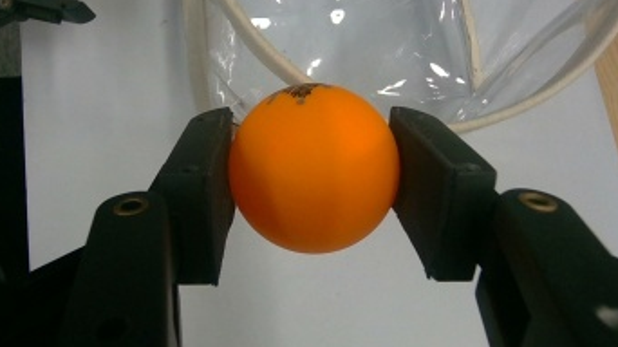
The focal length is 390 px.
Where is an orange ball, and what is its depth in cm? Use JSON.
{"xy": [313, 168], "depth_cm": 8.7}
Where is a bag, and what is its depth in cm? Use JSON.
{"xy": [407, 13], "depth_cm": 34.5}
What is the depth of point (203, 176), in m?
0.076
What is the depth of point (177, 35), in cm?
35.0
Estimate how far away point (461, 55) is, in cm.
33.8
